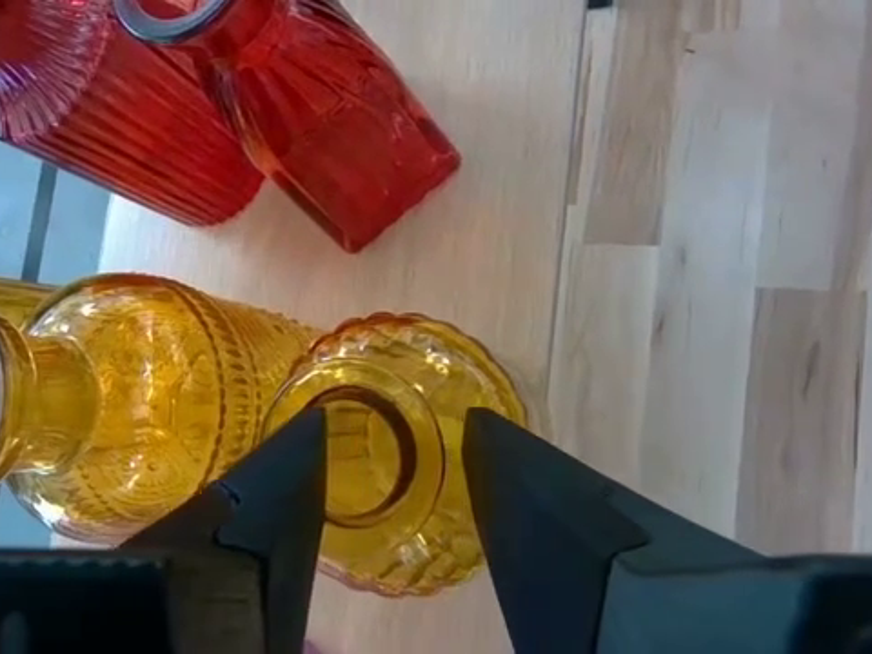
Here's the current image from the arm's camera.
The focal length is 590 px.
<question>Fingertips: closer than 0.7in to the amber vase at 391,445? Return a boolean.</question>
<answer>true</answer>
